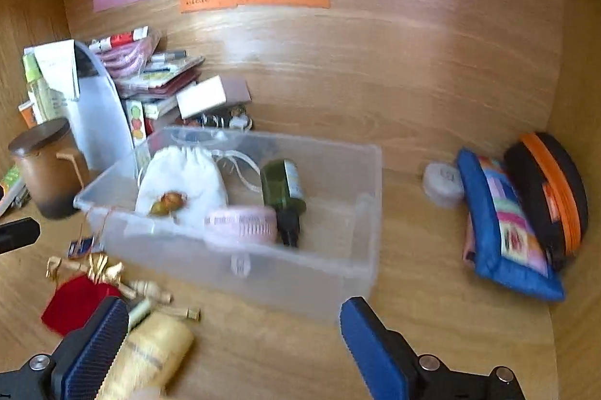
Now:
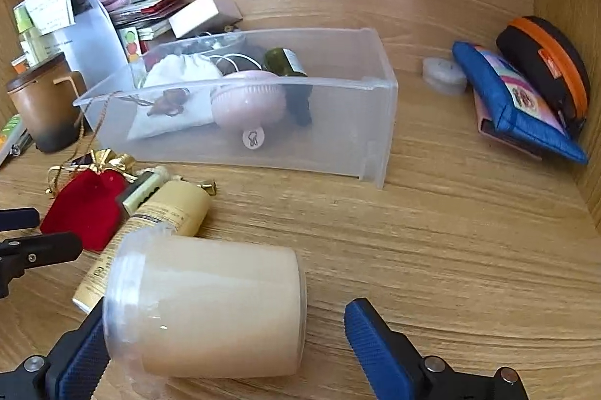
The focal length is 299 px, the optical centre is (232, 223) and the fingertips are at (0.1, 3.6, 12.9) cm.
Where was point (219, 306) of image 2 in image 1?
out of view
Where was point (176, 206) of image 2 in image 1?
[164, 345]
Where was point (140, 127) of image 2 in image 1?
[137, 226]
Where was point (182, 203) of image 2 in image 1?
[169, 342]
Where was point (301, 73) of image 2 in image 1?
[297, 198]
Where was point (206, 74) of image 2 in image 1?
[206, 177]
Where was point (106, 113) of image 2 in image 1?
[105, 226]
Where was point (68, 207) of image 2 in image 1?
[64, 306]
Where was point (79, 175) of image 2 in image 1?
[77, 278]
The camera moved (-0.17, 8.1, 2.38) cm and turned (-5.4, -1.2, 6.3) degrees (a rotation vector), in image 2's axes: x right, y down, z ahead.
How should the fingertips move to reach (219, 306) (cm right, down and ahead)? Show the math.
Same point in image 1: out of view, so can't triangulate
Depth by eye ~ 9.1 cm
Right of the camera = (x - centre x) * depth / focal length = (219 - 232) * 9.1 / 299 = -0.4 cm
Down from the camera = (y - centre y) * depth / focal length = (306 - 223) * 9.1 / 299 = 2.5 cm
From the fingertips = (right, down, depth) - fingertips = (-0.4, 2.5, 9.1) - (0.1, 3.6, 12.9) = (-0.5, -1.1, -3.8) cm
Between the fingers? no
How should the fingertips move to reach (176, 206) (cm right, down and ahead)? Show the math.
Same point in image 1: (164, 345)
Lens distortion: too large to triangulate
Depth by eye ~ 17.7 cm
Right of the camera = (x - centre x) * depth / focal length = (176 - 232) * 17.7 / 299 = -3.3 cm
Down from the camera = (y - centre y) * depth / focal length = (206 - 223) * 17.7 / 299 = -1.0 cm
From the fingertips = (right, down, depth) - fingertips = (-3.3, -1.0, 17.7) - (0.1, 3.6, 12.9) = (-3.4, -4.6, 4.8) cm
Between the fingers? no
